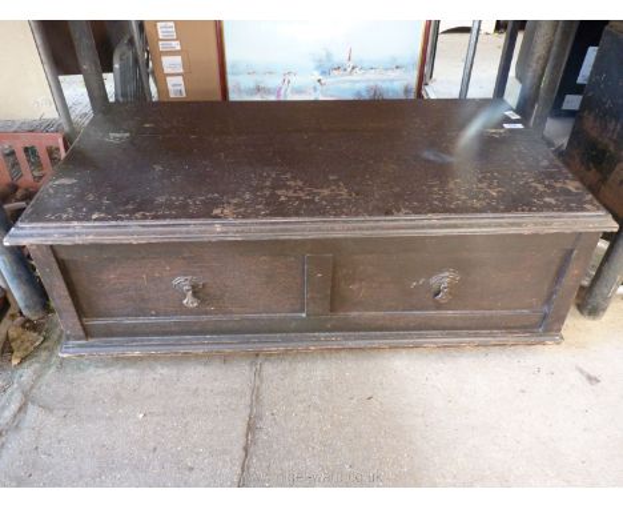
Q: How far is the framed seascape painting from where the picture was taken? Answer in m. Leave out the unit.
A: 1.79
